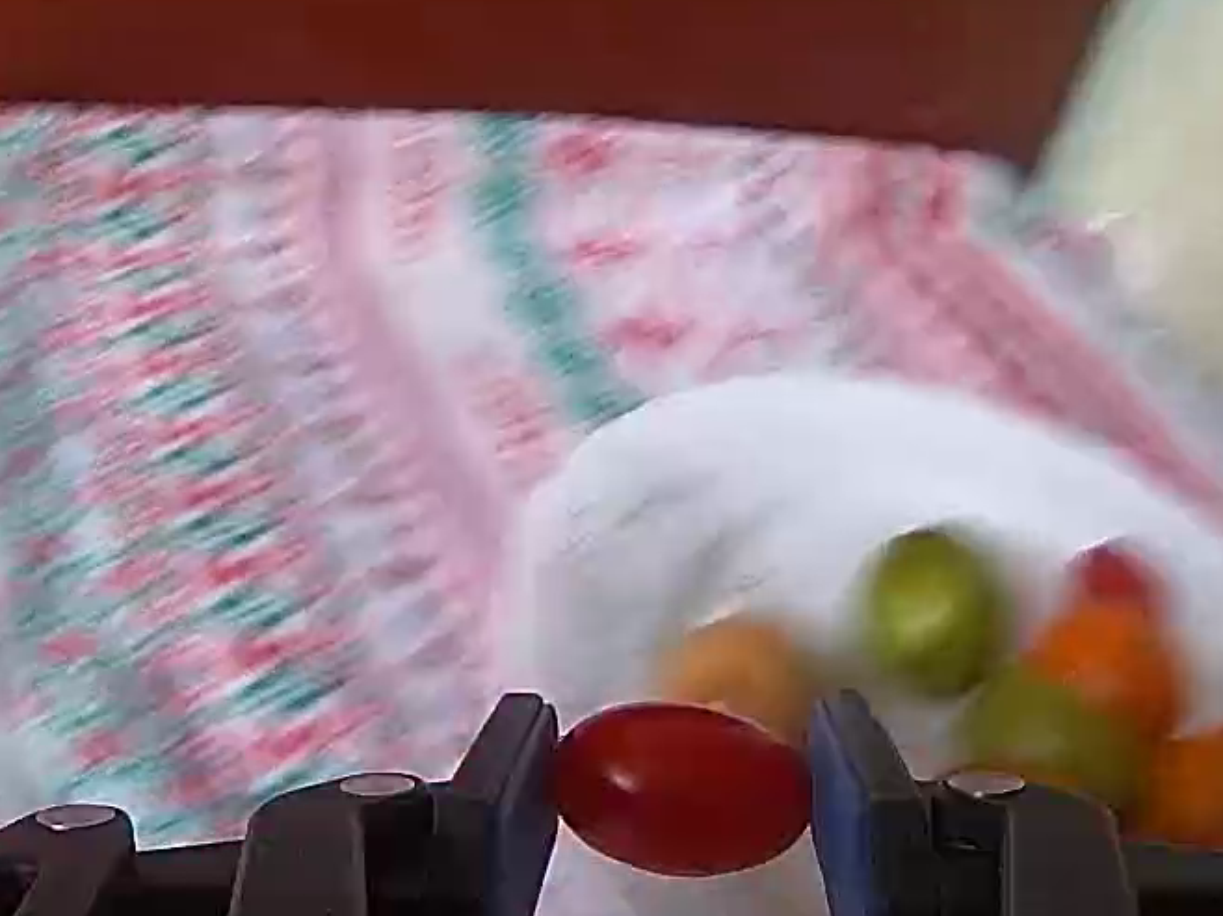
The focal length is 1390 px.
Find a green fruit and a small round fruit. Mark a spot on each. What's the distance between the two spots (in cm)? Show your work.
Green fruit: pixel (933, 599), depth: about 24.6 cm
Small round fruit: pixel (686, 792), depth: about 13.5 cm
Gap in the image plane: about 4.4 cm
Depth gap = 24.6 - 13.5 = 11.1 cm
Straight-line distance = sqrt(gap in the image plane^2 + depth gap^2) = sqrt(4.4^2 + 11.1^2) = 11.9 cm
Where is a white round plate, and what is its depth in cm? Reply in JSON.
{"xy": [727, 498], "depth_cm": 28.0}
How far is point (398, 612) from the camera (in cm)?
23.5
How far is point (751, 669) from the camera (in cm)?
21.9
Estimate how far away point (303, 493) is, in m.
0.248
